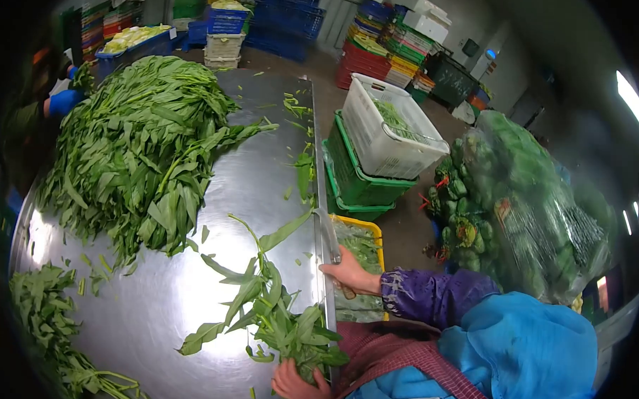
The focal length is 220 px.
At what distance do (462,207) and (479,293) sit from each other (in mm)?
1281

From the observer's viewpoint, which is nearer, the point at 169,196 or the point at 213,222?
the point at 169,196

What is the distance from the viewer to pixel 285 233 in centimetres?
50.3

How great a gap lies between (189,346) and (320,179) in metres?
0.51

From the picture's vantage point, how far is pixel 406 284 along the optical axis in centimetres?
32.8

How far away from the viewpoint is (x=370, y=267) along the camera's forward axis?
3.497ft

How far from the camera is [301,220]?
53.7 centimetres

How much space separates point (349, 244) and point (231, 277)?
31.65 inches

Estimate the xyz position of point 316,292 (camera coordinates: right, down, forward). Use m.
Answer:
(-0.007, 0.203, 0.448)

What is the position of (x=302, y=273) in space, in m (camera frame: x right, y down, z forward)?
(-0.038, 0.164, 0.469)

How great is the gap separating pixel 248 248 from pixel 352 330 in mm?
381

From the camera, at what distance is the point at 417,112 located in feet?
3.63

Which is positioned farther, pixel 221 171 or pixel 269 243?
pixel 221 171

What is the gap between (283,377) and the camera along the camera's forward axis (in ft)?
0.97

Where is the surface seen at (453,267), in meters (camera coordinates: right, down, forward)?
(0.984, 0.499, 1.334)

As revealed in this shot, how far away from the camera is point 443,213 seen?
1556 millimetres

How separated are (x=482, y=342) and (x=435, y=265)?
5.301 ft

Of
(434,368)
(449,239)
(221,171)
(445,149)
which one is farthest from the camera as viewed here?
(449,239)

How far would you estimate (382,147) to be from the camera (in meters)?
0.94

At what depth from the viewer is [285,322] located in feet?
1.20

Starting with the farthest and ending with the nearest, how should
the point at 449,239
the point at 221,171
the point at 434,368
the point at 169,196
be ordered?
the point at 449,239 > the point at 221,171 > the point at 169,196 > the point at 434,368

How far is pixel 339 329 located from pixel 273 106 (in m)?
0.81

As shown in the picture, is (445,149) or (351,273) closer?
(351,273)
